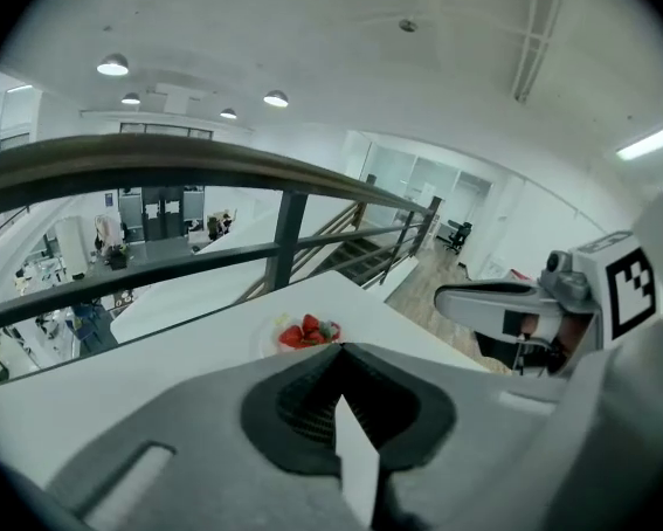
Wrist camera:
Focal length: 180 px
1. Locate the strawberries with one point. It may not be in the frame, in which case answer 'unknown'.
<311, 331>
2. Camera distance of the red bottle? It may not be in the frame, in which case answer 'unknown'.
unknown
